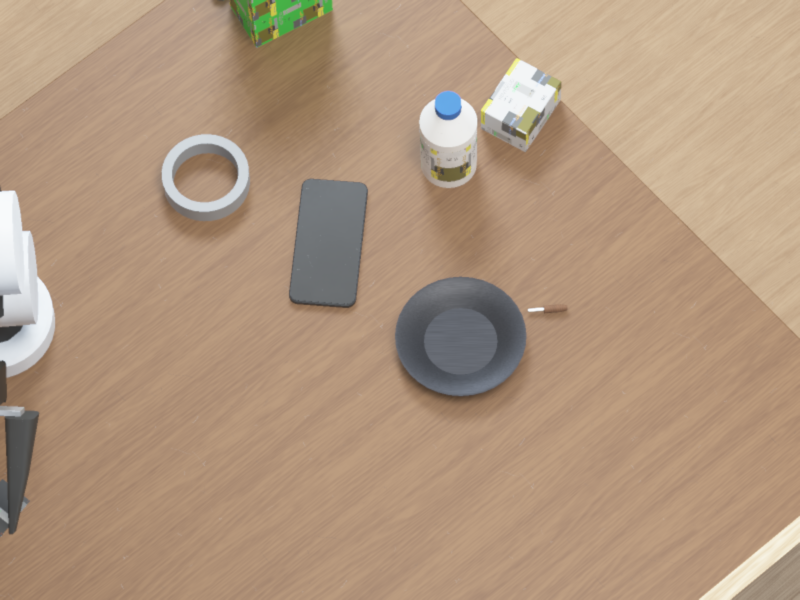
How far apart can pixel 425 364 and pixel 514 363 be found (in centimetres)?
9.9

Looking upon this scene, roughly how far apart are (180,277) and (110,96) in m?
0.249

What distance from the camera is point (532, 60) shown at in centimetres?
491.7

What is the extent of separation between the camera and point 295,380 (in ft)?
12.288

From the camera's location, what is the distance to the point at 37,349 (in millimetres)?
3736

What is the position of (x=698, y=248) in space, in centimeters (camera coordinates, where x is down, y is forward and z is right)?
(-5.8, 380.7, 33.6)

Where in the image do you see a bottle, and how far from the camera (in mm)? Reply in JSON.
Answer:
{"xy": [448, 141], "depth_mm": 3754}

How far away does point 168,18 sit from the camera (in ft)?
12.956

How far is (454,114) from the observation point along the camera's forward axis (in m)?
3.729

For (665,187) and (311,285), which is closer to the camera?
(311,285)

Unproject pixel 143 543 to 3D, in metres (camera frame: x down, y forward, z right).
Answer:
(0.264, 3.665, -0.278)

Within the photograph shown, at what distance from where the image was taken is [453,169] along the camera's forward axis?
12.488 ft

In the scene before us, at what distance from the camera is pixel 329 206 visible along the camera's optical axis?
3829 millimetres

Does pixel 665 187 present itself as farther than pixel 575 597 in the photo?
Yes

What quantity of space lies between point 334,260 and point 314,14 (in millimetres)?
319

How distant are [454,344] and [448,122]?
24.6cm

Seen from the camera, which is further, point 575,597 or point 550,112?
point 550,112

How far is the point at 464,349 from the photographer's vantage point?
147.78 inches
